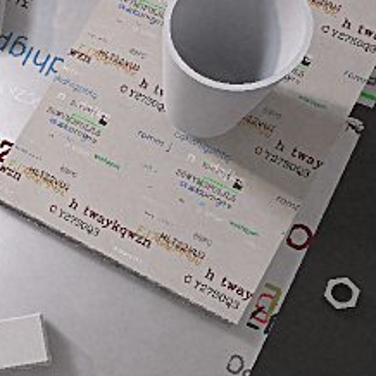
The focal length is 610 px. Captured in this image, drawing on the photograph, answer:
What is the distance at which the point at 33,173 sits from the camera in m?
0.357

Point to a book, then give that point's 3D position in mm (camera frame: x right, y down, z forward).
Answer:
(164, 176), at (-16, -6, 369)

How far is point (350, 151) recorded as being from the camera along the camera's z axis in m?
0.408

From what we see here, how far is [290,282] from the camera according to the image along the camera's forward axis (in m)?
0.377

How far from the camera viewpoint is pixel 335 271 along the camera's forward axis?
38.3 centimetres

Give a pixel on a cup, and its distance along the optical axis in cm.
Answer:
[230,43], 37.3 cm

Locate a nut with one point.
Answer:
(345,286)

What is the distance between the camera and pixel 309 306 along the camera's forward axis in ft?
1.228
